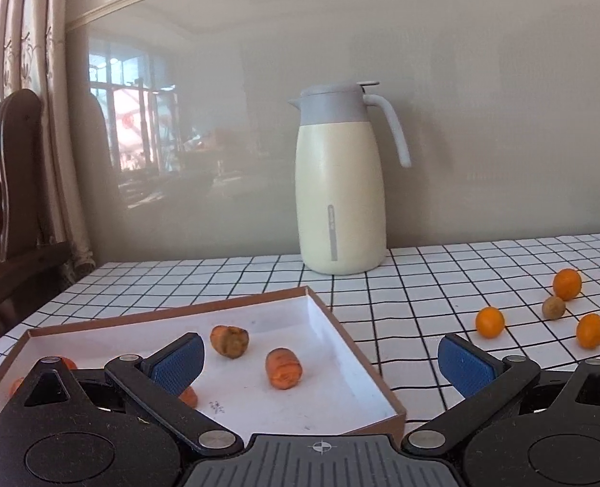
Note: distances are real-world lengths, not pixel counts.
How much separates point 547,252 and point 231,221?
570mm

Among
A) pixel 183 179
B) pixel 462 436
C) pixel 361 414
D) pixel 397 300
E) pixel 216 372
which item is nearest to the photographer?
pixel 462 436

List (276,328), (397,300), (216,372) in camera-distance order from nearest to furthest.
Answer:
(216,372) < (276,328) < (397,300)

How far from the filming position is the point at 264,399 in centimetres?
27.3

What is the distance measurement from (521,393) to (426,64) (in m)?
0.609

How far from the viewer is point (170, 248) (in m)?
0.695

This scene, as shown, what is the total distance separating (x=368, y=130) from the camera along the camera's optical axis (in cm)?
48.4

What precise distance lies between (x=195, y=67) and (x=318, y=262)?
0.426 metres

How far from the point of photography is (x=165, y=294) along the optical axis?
506 millimetres

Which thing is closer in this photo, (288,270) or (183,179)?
(288,270)

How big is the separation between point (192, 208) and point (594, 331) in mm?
659

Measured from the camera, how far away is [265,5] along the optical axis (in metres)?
0.544

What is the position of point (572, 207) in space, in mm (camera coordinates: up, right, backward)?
(76, 545, -565)

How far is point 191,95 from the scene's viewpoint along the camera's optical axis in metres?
0.608

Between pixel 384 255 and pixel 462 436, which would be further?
pixel 384 255

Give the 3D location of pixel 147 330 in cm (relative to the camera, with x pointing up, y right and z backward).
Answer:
(-9.0, -16.2, -34.6)

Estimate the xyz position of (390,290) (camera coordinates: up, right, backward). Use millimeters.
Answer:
(-62, 117, -454)

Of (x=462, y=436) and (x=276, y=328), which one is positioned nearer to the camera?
(x=462, y=436)

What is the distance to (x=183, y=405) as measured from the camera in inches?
2.84

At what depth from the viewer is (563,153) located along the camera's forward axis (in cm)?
54.2

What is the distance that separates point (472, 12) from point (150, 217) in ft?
2.419

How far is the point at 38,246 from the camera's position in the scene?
0.598 m

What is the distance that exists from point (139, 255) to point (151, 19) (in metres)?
0.492
